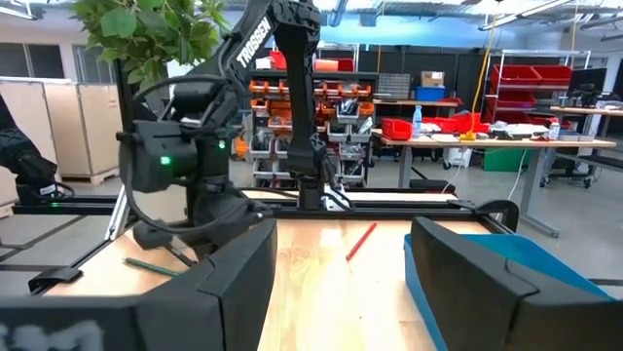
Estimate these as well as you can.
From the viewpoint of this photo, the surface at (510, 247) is 463 millimetres away.
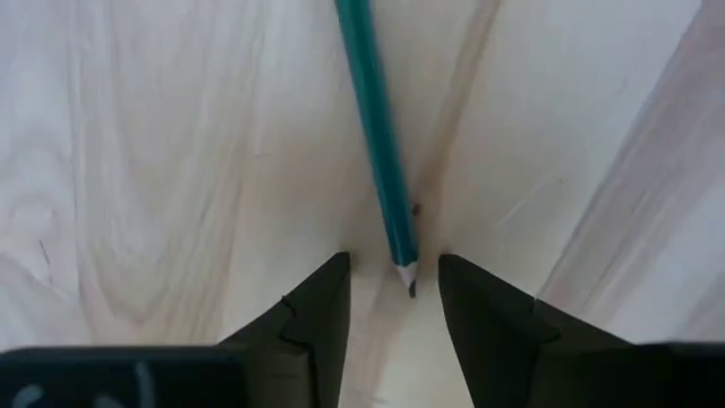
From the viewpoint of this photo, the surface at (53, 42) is 92 millimetres away.
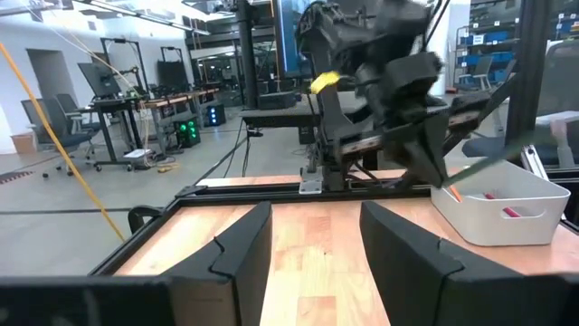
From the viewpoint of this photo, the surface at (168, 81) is 5158 millimetres away.
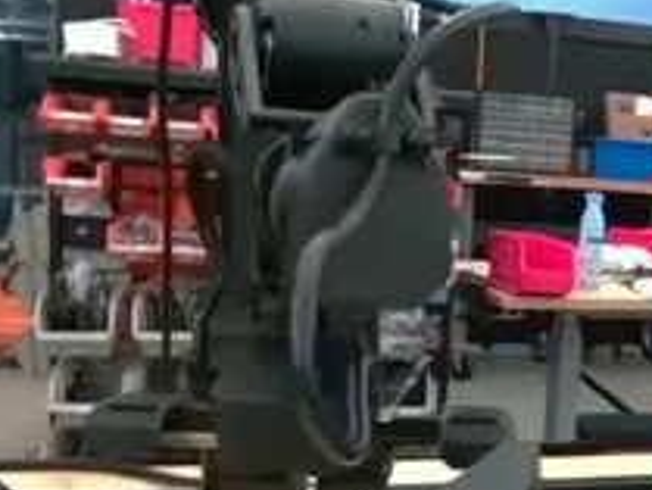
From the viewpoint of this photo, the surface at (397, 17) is 450 millimetres away.
